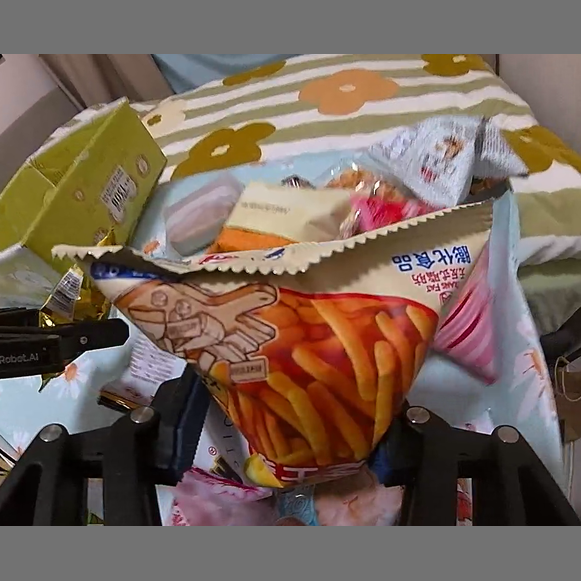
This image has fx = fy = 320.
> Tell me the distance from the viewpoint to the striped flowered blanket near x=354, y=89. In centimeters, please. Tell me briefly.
About 75 cm.
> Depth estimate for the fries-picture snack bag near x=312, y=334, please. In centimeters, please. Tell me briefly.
About 7 cm.
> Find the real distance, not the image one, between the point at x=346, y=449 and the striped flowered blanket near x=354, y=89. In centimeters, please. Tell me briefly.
I'd say 92 cm.
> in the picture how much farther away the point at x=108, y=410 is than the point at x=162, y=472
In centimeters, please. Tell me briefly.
The point at x=108, y=410 is 17 cm farther back.
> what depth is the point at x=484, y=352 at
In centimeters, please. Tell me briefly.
It's 15 cm away.
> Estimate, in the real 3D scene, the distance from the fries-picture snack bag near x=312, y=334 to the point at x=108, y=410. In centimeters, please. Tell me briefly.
They're about 26 cm apart.
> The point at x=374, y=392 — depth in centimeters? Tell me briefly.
The point at x=374, y=392 sits about 7 cm away.
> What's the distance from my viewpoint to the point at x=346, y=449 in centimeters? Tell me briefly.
About 7 cm.
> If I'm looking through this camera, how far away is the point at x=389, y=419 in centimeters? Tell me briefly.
7 cm from the camera.
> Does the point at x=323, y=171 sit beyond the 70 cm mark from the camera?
No.
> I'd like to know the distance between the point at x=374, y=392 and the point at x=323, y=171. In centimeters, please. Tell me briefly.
~29 cm
